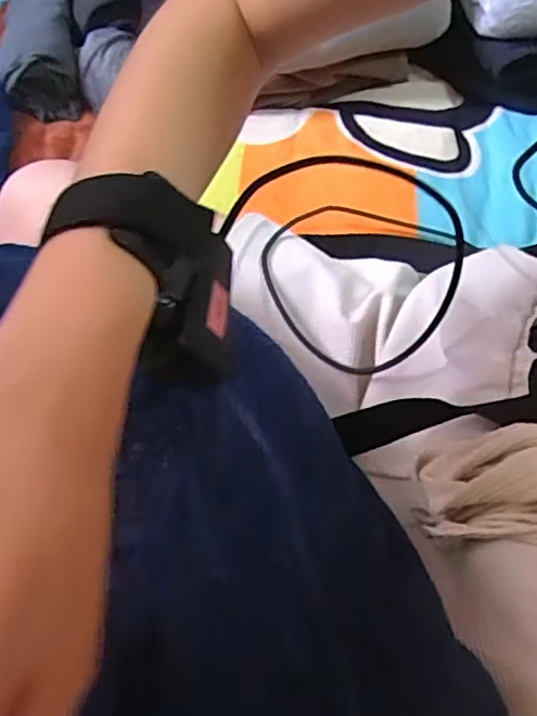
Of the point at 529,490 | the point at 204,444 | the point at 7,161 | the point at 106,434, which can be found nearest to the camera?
the point at 106,434

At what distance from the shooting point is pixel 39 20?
67.0cm

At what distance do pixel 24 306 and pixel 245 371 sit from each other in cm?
22.6

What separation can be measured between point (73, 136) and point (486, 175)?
18.85 inches

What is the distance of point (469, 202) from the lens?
695 millimetres

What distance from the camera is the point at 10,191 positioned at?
0.51 m

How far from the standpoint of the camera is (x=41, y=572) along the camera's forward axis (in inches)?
6.82

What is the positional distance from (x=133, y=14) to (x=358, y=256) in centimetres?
41.6

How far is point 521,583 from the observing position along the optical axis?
1.128ft

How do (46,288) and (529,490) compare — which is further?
(529,490)

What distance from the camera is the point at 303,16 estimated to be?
0.25 metres

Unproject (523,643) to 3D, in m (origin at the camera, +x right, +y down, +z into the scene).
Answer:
(0.123, 0.138, 0.334)

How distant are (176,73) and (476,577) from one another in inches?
11.93

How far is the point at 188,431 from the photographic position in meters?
0.42

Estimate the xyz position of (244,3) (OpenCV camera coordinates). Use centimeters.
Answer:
(-1.0, -15.6, 25.6)

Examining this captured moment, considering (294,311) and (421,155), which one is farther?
(421,155)

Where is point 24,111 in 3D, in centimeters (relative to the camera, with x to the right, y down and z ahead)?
(-29.3, -29.7, 69.2)

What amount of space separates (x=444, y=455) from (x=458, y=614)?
0.273ft

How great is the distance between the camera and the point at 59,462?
0.18 m

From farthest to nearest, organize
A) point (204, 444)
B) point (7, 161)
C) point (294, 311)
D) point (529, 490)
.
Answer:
point (7, 161) > point (294, 311) > point (204, 444) > point (529, 490)

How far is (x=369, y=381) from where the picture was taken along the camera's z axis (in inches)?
17.68

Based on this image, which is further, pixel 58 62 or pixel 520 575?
pixel 58 62

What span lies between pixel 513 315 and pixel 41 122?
576 millimetres
